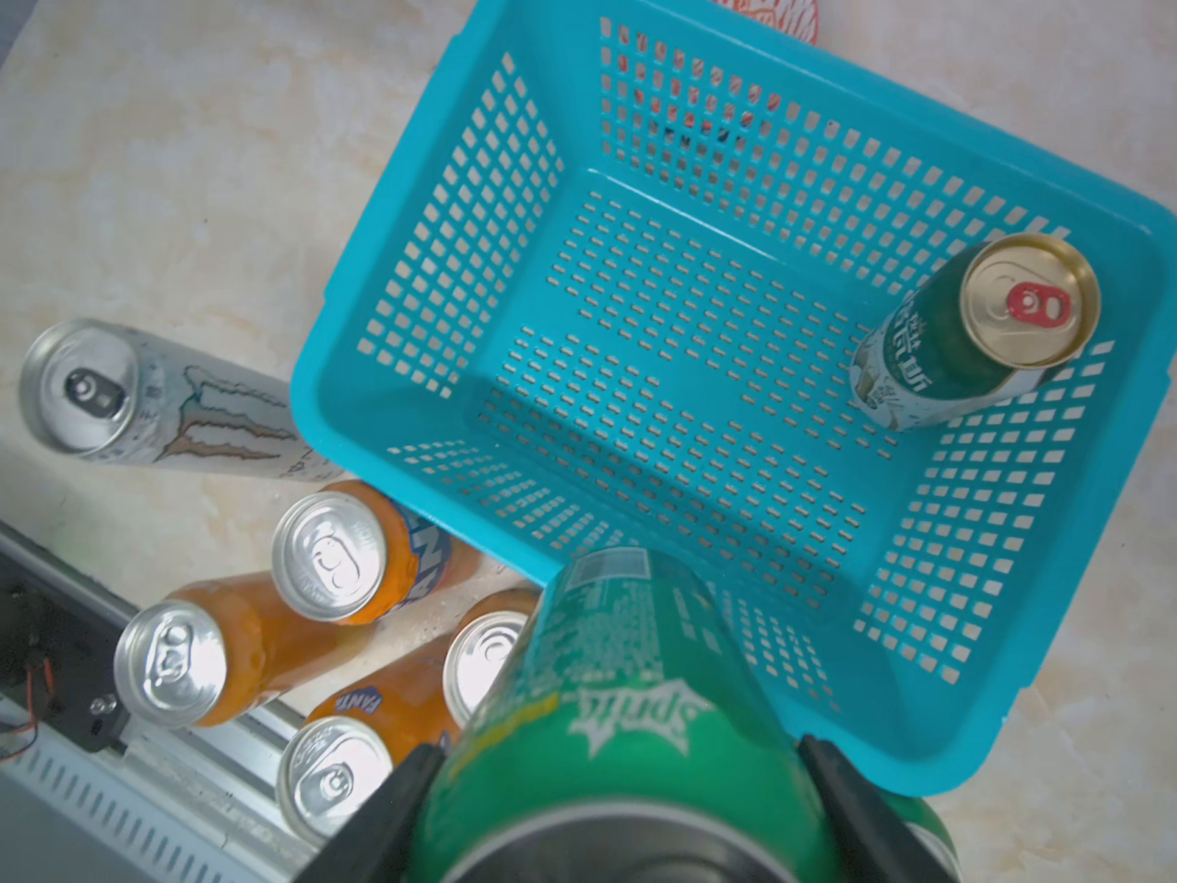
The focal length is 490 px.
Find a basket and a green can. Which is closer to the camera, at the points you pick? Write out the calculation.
Basket: pixel (665, 200), depth ≈ 33.2 cm
Green can: pixel (998, 320), depth ≈ 20.4 cm
Depths: 20.4 < 33.2
Answer: green can
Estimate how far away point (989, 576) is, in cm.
22.7
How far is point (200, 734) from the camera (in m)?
0.338
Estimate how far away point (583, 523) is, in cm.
27.9
